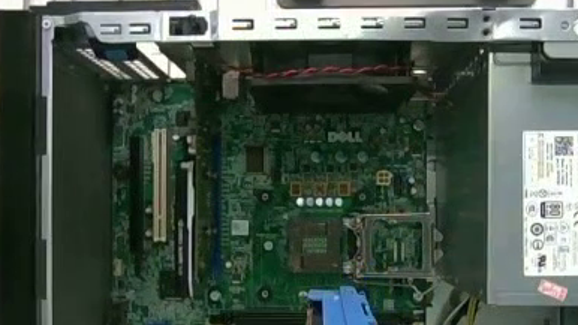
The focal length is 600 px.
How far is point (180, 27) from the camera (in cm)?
30.6
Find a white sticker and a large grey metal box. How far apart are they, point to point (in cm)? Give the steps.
White sticker: at (563, 234), depth ≈ 31.7 cm
Large grey metal box: at (536, 163), depth ≈ 31.7 cm
Offset across the image ≈ 4.0 cm
Depth offset = 31.7 - 31.7 = 0.0 cm
Distance = √(offset across the image² + depth offset²) = √(4.0² + 0.0²) = 4.0 cm
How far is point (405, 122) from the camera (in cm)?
45.7
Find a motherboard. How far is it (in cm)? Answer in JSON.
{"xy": [247, 207], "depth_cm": 46.1}
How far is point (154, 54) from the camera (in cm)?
38.3
